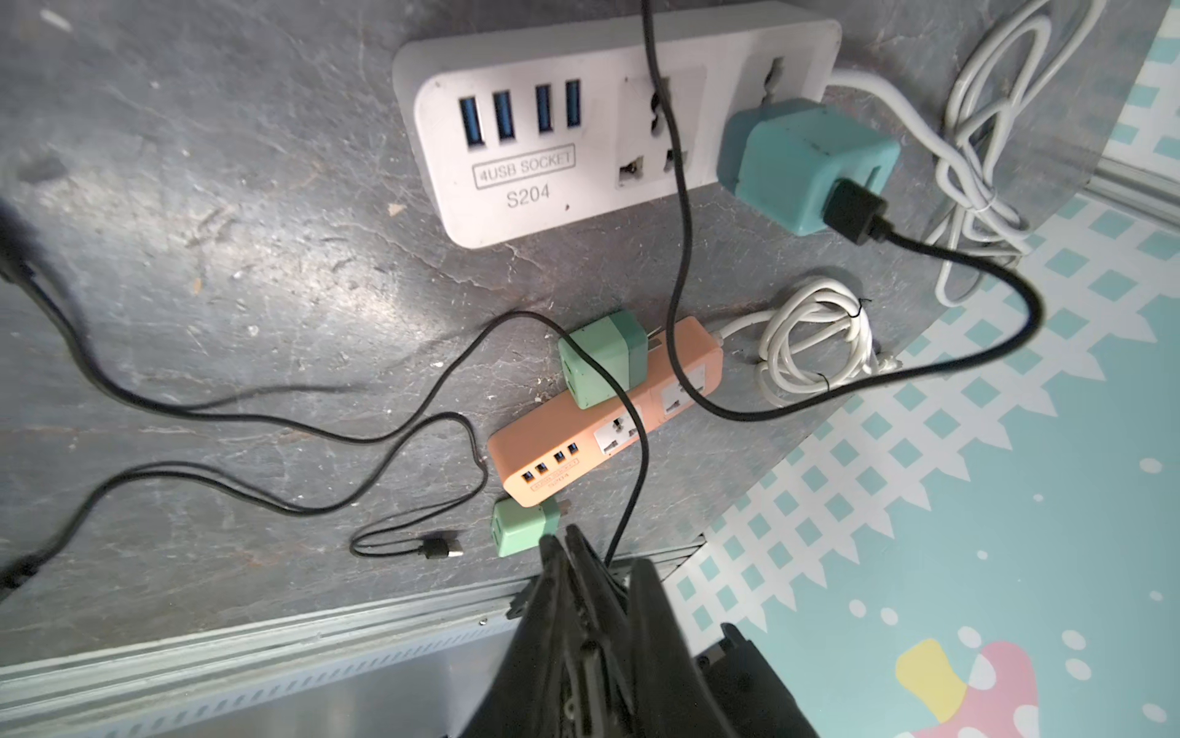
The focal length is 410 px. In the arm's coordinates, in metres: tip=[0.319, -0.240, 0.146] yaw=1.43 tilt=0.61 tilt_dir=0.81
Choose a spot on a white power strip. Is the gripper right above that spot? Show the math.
White power strip: pixel (538, 131)
Going straight down, the gripper lands at: (441, 279)
Offset right in the picture ≈ 0.036 m
Offset up in the picture ≈ 0.059 m
Picture right, in the arm's axes = (cos(yaw), sin(yaw)) = (cos(1.43), sin(1.43)) = (0.140, 0.990)
Picture up, in the arm's axes = (-sin(yaw), cos(yaw)) = (-0.990, 0.140)
Move = offset right · picture right + offset up · picture up = 0.036 · (0.140, 0.990) + 0.059 · (-0.990, 0.140) = (-0.053, 0.044) m
New position = tip + move = (0.319, -0.240) + (-0.053, 0.044) = (0.266, -0.196) m
Length of the move = √((-0.053)² + 0.044²) = 0.069 m
Lined up (within 0.02 m)? 0.069 ≥ 0.02, so no
